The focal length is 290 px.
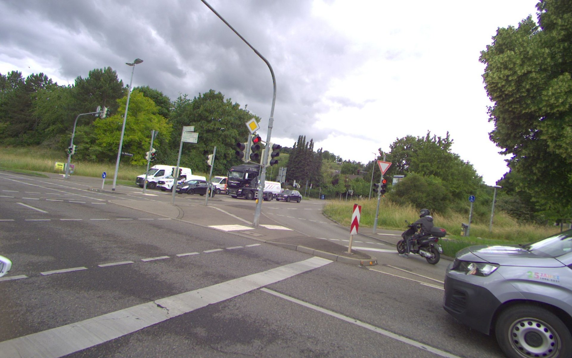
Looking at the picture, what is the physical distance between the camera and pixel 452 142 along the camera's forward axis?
33328mm

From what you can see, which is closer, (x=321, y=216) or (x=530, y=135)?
(x=530, y=135)

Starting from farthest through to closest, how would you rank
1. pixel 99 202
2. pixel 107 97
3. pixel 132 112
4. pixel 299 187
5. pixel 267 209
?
pixel 299 187 → pixel 107 97 → pixel 132 112 → pixel 267 209 → pixel 99 202

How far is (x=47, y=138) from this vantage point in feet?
166

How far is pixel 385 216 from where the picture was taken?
21608 millimetres

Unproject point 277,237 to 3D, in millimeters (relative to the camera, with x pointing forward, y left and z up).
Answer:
(9234, 315, -1509)

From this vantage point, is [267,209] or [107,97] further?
[107,97]

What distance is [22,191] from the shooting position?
12729 millimetres

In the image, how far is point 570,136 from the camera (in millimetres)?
7869

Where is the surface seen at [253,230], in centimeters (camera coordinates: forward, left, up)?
(994, 116, -142)

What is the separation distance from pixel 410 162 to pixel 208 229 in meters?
38.0

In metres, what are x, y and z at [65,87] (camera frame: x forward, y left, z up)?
(54.82, 41.29, 17.75)

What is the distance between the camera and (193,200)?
70.2 feet

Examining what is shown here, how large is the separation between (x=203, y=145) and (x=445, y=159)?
38.8 m

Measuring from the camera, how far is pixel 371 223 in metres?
20.5

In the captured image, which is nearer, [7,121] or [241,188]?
[241,188]

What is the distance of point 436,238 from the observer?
9.25 meters

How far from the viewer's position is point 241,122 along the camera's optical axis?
191 ft

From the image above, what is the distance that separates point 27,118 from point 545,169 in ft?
228

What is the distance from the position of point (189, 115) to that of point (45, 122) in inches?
876

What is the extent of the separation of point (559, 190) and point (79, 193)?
820 inches

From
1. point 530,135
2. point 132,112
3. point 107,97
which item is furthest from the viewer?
point 107,97

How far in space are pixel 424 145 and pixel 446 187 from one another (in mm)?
6987
